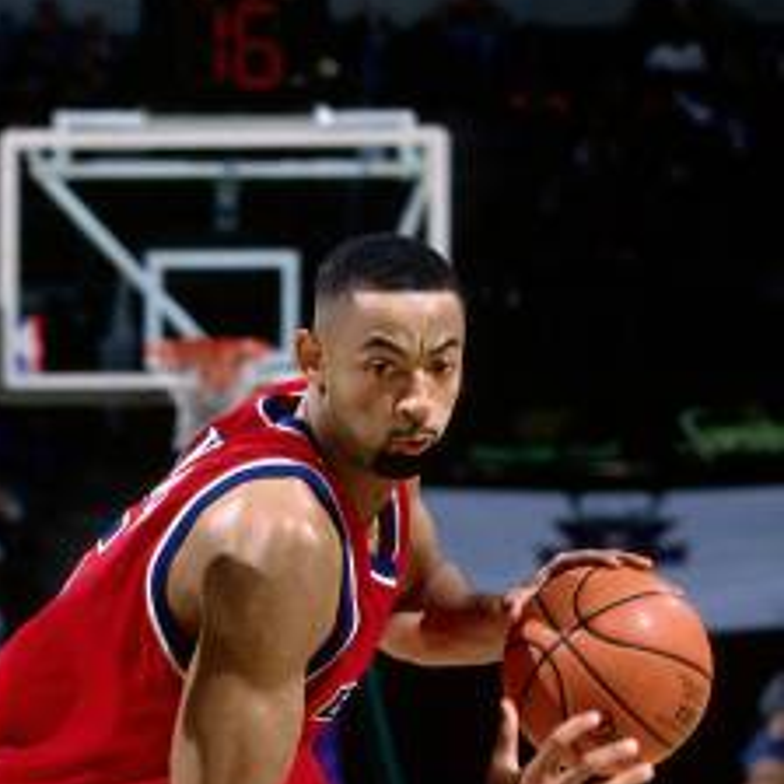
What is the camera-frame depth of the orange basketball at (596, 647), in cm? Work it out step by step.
Opposite edges: (502, 662), (715, 662)
Real span parallel to the image plane ~ 29.0 cm
Span in the image = 715 - 502 = 213 px
Focal length ~ 6870 px
Distance from the camera = focal length * real span / span in the image = 6870 * 29.0 / 213 = 935.4 cm
